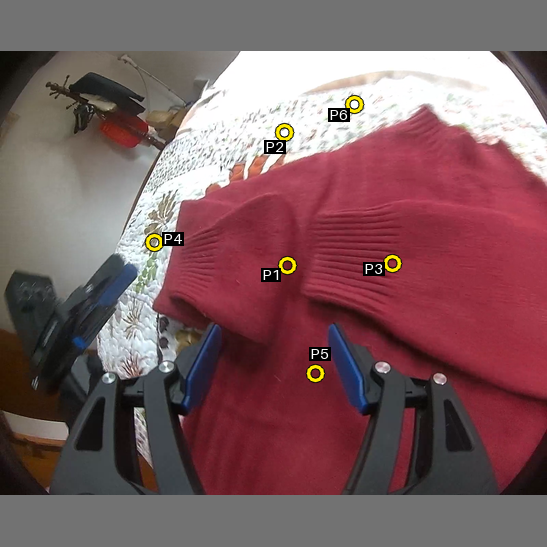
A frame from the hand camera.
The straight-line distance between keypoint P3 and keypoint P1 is 3 inches.
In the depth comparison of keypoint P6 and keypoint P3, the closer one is keypoint P3.
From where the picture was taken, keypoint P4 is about 14 inches away.
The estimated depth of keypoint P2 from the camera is 10 inches.
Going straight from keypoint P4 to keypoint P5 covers 14 inches.
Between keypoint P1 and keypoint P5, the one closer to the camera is keypoint P5.
